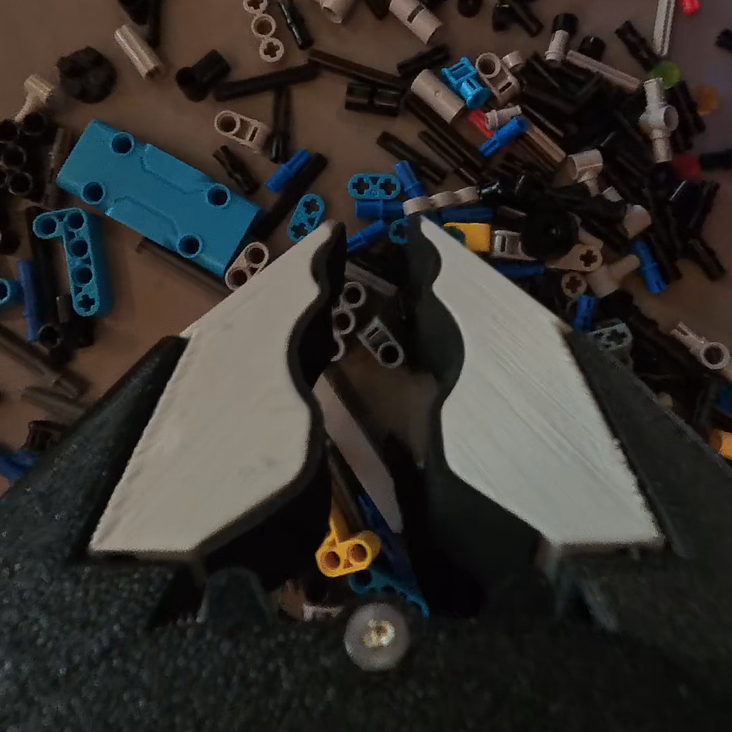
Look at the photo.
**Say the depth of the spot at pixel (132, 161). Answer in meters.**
0.155 m

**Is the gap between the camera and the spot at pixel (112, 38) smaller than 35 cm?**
yep

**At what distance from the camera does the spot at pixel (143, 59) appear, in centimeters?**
15.3 cm

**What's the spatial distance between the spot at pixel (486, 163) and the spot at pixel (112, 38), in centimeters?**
12.1 cm

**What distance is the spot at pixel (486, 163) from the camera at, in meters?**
0.156 m

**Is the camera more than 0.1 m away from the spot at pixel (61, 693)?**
nope

